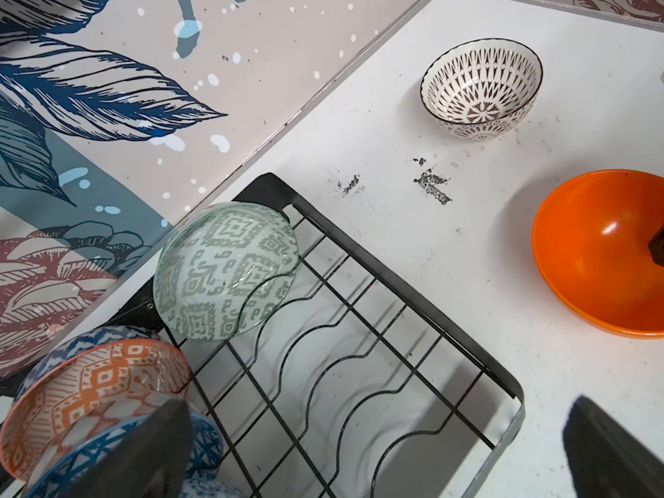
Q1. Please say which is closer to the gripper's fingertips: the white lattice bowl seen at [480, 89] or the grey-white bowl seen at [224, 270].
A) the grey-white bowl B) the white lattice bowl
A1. A) the grey-white bowl

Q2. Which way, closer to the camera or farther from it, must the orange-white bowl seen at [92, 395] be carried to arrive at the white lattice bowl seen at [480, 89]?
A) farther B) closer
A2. A) farther

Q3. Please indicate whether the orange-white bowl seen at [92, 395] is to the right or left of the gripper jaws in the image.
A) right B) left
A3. B) left

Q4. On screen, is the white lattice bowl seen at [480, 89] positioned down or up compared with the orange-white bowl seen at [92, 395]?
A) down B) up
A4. B) up

